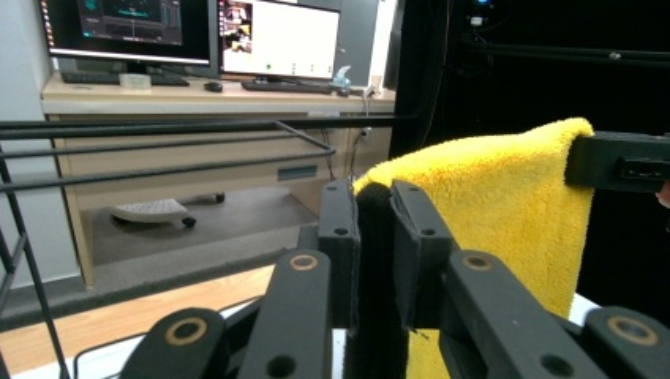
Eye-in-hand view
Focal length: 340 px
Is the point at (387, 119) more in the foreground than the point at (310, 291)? No
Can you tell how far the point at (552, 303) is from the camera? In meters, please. 0.18 m
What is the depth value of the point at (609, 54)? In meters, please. 1.05 m
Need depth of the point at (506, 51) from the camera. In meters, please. 1.32 m
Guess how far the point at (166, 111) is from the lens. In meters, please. 1.22 m
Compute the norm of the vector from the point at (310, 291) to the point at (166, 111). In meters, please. 1.34 m
